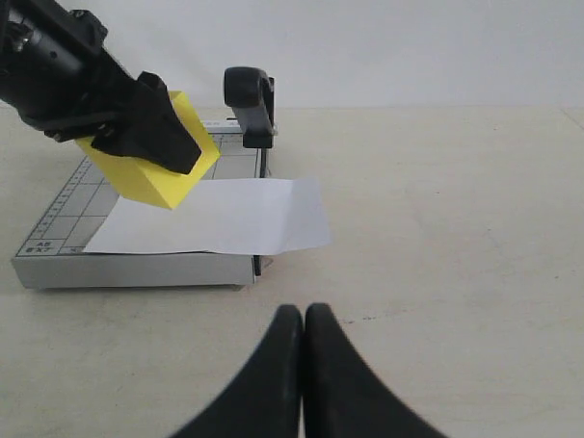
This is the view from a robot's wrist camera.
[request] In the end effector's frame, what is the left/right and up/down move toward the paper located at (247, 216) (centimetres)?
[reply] 4.4 to the left; 6.8 down
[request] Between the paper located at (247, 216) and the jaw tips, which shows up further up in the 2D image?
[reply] the paper located at (247, 216)
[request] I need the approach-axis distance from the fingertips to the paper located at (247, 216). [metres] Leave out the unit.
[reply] 0.270
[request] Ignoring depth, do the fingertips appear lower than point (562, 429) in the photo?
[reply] no
